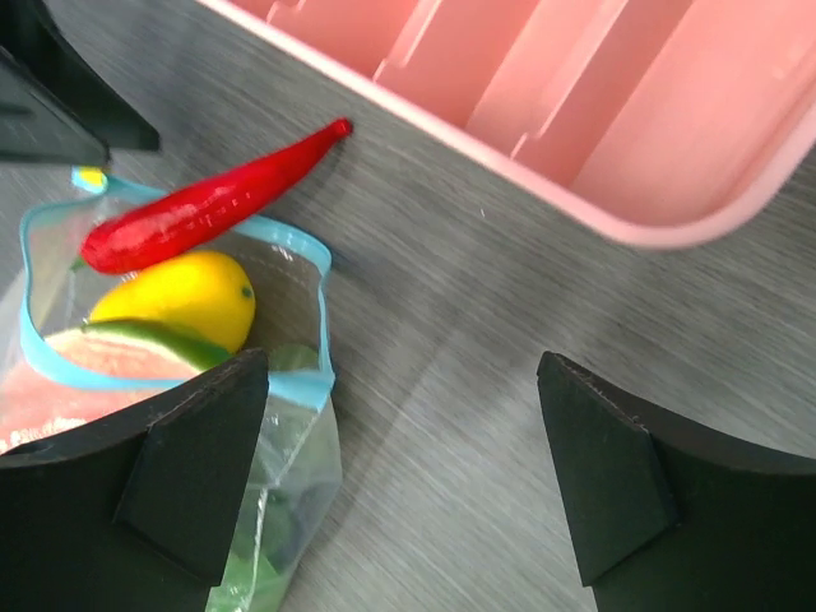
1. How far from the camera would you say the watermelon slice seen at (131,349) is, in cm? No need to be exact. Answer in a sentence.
The camera sees the watermelon slice seen at (131,349) at a depth of 20 centimeters.
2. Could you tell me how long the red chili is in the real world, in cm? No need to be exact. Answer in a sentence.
The actual length of the red chili is close to 13 centimeters.
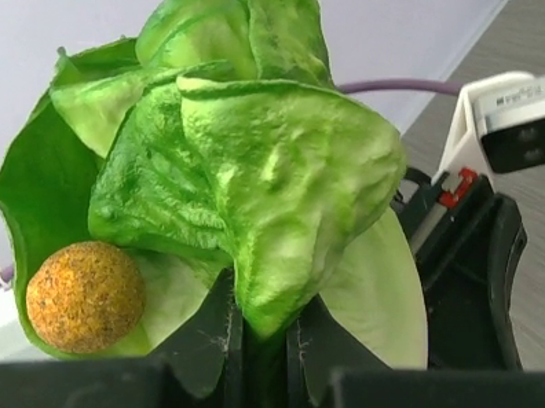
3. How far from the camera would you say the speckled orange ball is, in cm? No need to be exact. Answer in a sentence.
The camera sees the speckled orange ball at a depth of 12 centimeters.
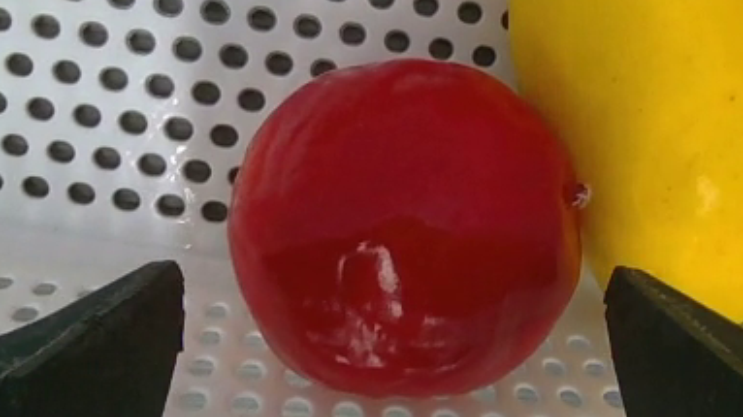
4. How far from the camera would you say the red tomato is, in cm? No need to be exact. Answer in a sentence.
The camera sees the red tomato at a depth of 14 centimeters.
